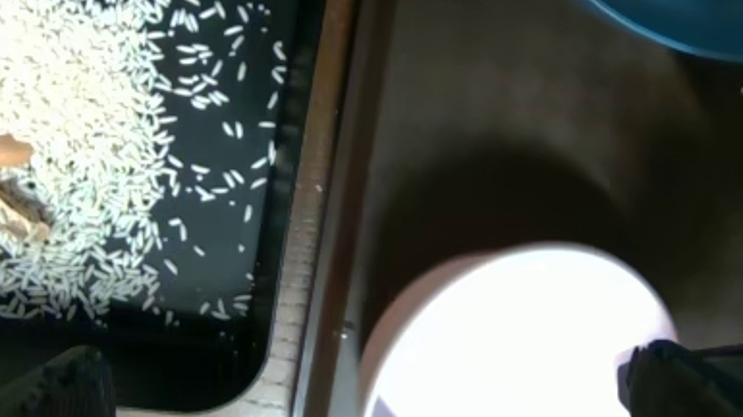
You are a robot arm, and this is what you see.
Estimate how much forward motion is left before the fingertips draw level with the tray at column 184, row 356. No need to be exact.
0.11 meters
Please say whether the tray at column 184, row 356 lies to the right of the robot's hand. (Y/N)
N
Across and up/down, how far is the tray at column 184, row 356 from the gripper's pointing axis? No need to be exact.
left by 0.07 meters and down by 0.10 meters
